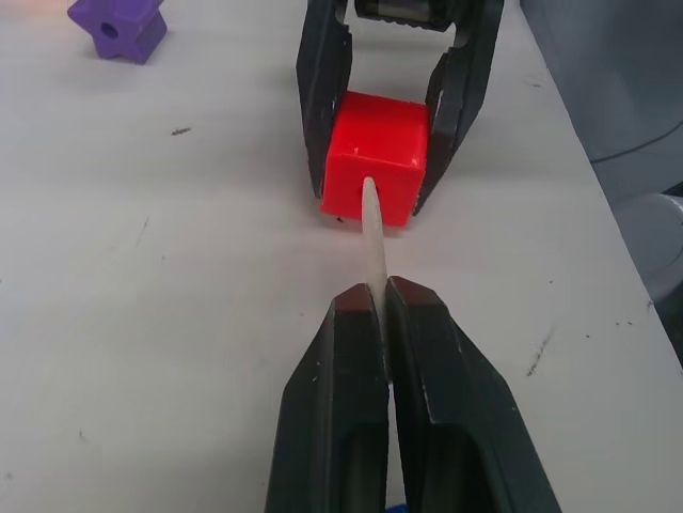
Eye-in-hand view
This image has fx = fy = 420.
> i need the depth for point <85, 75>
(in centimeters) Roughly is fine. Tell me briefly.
Point <85, 75> has a depth from the camera of 19 centimeters.
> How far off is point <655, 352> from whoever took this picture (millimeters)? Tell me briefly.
The camera is separated from point <655, 352> by 127 millimeters.
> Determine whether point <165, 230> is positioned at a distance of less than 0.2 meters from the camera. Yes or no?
yes
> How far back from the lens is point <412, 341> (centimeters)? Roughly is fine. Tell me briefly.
Along the camera's viewing axis, point <412, 341> is 7 centimeters out.
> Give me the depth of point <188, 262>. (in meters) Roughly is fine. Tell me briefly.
Along the camera's viewing axis, point <188, 262> is 0.14 meters out.
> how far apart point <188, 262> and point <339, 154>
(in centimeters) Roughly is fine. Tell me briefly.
The real-world distance between point <188, 262> and point <339, 154> is approximately 6 centimeters.
